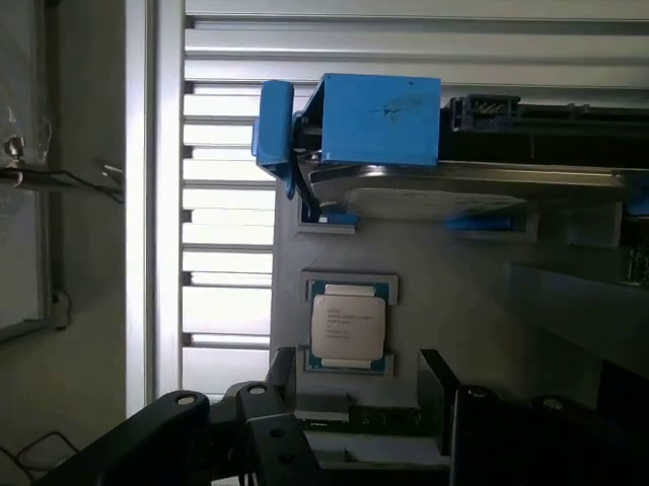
the small square silver-topped cpu - width: 4.2 centimeters
estimated depth of the small square silver-topped cpu: 23.2 centimeters
